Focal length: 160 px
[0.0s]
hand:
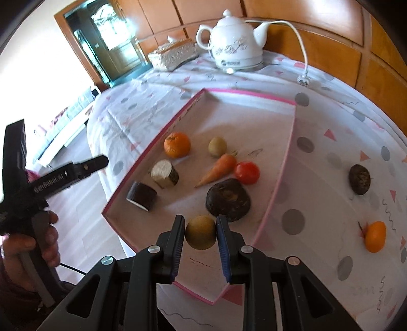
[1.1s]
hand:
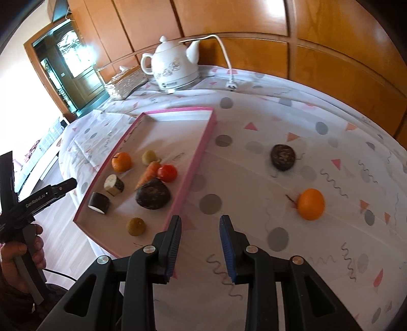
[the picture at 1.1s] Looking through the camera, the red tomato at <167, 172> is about 22.4 centimetres away.
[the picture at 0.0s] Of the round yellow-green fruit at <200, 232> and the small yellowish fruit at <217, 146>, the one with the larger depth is the small yellowish fruit.
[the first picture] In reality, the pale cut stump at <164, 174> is 3.2 centimetres wide.
